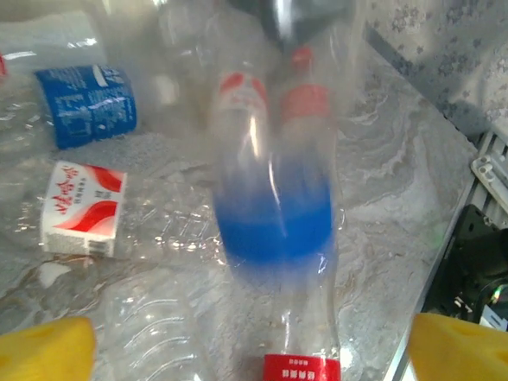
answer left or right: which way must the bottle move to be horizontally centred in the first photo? right
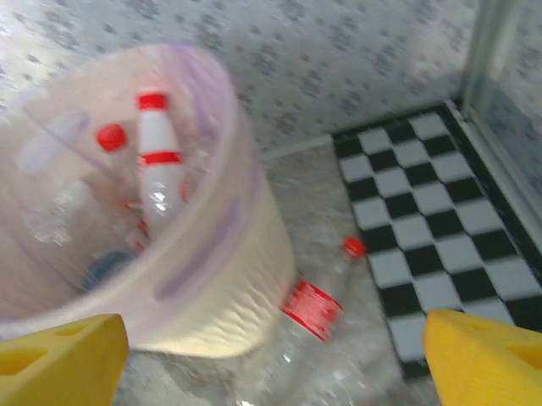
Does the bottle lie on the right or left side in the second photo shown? left
